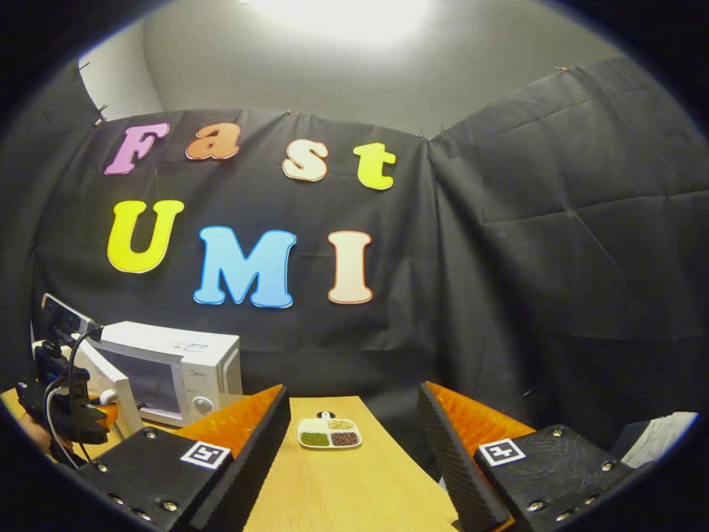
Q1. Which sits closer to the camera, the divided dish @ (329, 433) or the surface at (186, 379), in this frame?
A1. That would be the surface at (186, 379).

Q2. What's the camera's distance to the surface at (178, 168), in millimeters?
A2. Roughly 796 mm from the viewpoint.

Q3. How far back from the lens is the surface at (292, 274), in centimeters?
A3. I'd say 89.4 cm.

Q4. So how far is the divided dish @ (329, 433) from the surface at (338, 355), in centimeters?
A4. They're about 39.0 cm apart.

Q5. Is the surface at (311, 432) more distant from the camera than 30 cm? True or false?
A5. True

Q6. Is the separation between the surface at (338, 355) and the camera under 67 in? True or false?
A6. True

